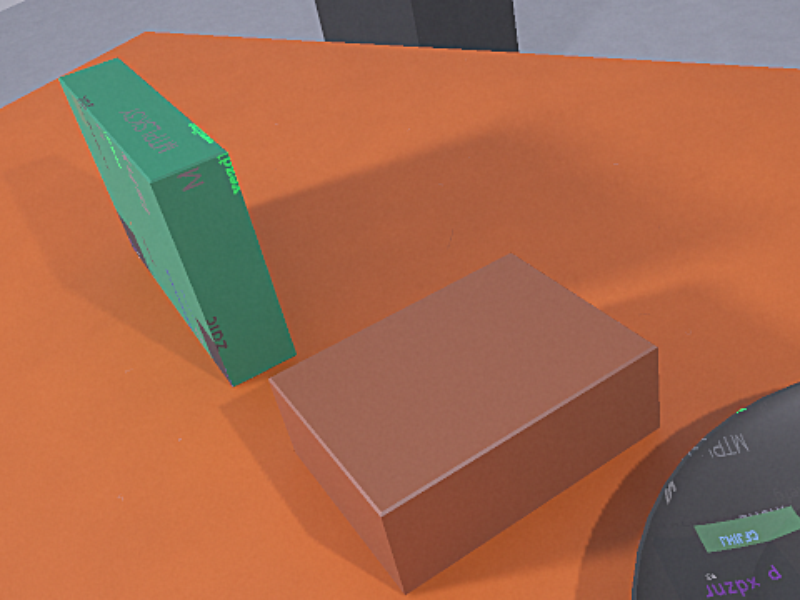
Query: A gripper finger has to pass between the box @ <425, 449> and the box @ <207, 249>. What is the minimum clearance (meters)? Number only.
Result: 0.052
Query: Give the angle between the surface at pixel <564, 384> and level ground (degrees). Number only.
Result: 0
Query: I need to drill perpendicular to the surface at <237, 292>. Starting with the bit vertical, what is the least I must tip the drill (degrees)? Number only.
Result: 90
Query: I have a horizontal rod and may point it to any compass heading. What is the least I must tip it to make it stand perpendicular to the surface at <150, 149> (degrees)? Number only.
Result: 90
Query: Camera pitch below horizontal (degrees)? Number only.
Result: 35
